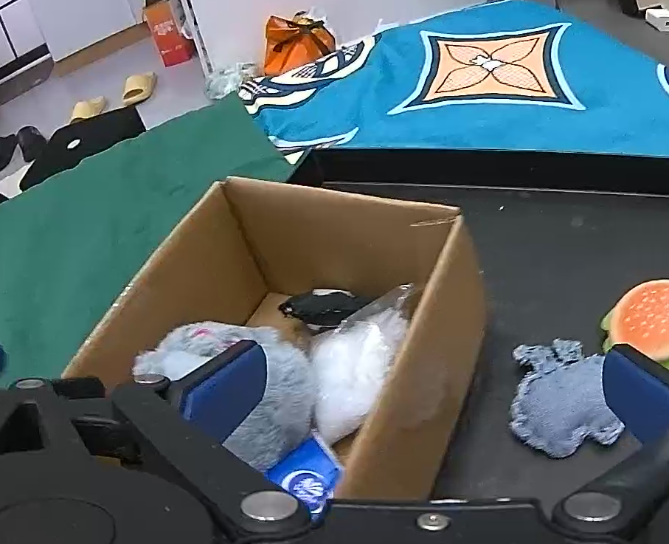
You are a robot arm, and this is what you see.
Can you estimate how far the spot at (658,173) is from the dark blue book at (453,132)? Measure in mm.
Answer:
Not in the image
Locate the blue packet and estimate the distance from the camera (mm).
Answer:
(304,474), 251 mm
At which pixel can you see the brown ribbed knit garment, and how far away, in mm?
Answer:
Brown ribbed knit garment not found
